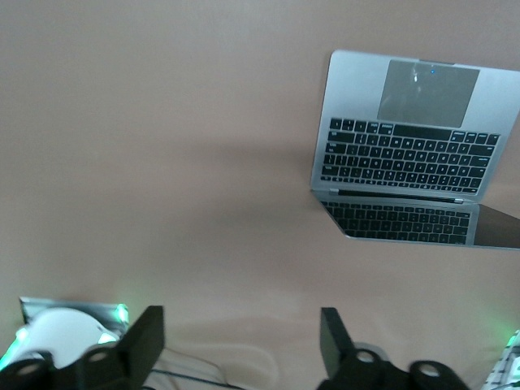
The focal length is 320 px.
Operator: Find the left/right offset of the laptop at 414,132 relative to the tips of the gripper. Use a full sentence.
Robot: With respect to the gripper tips, the lateral displacement of the laptop at 414,132 is 9.7 in right.
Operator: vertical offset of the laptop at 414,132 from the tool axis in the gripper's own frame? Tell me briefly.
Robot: Shift 5.4 in up.
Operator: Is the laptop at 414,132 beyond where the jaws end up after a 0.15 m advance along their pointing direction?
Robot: yes
